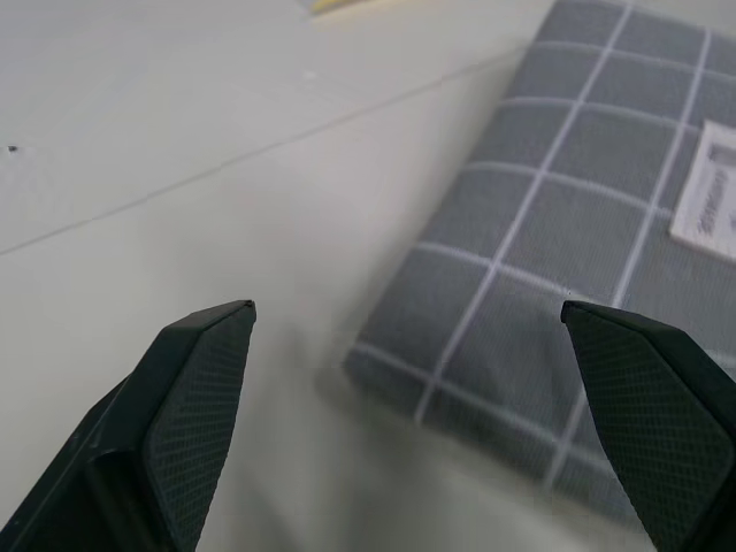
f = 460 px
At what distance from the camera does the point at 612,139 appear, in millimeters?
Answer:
The depth is 161 millimeters.
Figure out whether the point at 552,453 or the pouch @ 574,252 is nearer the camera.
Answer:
The closer one is the point at 552,453.
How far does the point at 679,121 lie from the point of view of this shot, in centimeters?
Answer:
Somewhere near 16.3 centimeters.
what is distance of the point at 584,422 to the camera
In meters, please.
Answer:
0.107 meters, roughly.
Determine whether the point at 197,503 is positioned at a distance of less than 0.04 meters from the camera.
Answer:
no
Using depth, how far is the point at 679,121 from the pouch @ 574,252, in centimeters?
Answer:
7.6 centimeters
